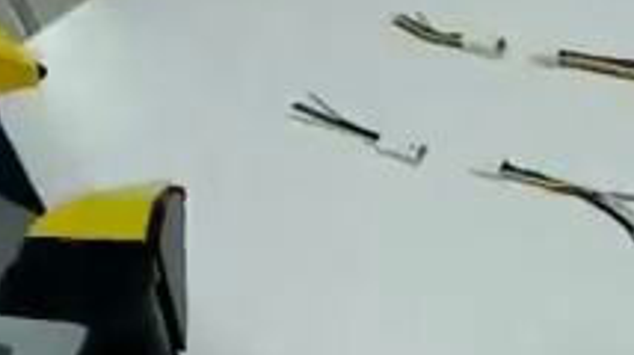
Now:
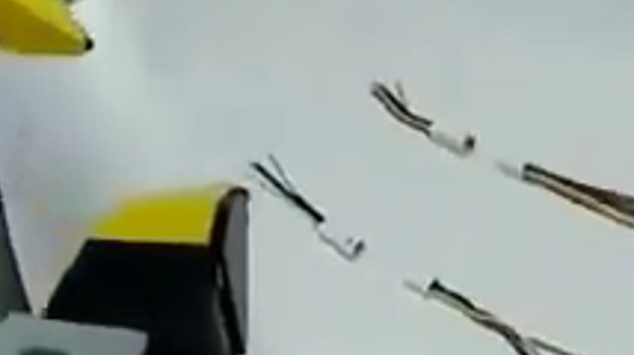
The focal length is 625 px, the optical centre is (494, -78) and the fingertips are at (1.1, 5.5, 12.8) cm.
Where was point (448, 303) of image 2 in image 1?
[521, 180]
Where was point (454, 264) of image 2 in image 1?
[515, 146]
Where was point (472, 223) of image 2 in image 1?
[521, 109]
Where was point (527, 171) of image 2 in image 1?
[562, 57]
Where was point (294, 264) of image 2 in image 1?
[359, 176]
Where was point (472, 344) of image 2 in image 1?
[551, 209]
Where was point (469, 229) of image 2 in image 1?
[520, 115]
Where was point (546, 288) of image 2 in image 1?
[606, 148]
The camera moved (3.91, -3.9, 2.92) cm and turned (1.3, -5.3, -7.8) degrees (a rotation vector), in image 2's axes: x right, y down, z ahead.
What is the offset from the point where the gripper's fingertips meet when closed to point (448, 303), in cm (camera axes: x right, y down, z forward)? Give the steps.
In image 1: (521, 180)
Lens distortion: too large to triangulate
Depth ≈ 23.3 cm
Right of the camera ≈ -2.0 cm
Down from the camera ≈ 16.4 cm
Offset = (right, down, depth) - fingertips = (-2.0, 16.4, 23.3) - (1.1, 5.5, 12.8) = (-3.1, 10.9, 10.5) cm
If I closed now, would that point be between the fingertips? no
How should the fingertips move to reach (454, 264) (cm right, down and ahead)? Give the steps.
In image 1: (515, 146)
Lens distortion: too large to triangulate
Depth ≈ 25.2 cm
Right of the camera ≈ -1.8 cm
Down from the camera ≈ 15.5 cm
Offset = (right, down, depth) - fingertips = (-1.8, 15.5, 25.2) - (1.1, 5.5, 12.8) = (-2.9, 10.0, 12.4) cm
If I closed now, would that point be between the fingertips? no
